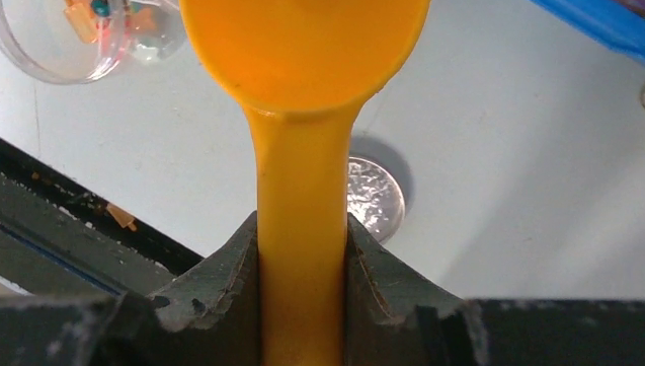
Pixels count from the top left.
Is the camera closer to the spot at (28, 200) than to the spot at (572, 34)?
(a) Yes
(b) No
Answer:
b
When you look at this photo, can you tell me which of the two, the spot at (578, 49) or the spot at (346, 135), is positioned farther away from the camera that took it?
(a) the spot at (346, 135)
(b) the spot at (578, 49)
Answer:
b
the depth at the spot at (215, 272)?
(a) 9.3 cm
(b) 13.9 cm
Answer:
a
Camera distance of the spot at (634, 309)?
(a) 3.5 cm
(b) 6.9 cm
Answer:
a
